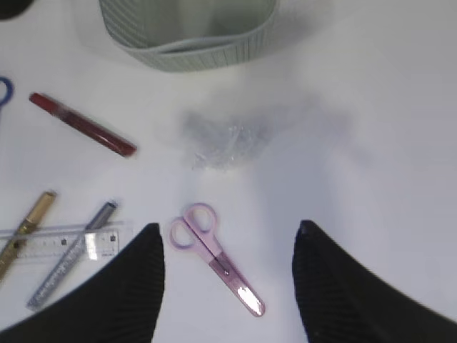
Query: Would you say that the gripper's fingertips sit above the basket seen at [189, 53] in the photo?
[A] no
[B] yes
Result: A
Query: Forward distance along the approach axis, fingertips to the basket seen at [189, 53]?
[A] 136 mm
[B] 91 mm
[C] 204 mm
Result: C
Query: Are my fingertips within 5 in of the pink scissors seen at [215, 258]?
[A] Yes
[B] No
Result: B
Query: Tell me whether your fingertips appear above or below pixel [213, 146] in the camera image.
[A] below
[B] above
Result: A
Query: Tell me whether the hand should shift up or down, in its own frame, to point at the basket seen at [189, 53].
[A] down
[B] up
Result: B
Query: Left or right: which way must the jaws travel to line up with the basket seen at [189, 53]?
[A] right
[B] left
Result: B
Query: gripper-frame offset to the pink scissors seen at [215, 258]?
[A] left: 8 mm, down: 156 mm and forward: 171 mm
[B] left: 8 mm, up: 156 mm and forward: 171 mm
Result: A
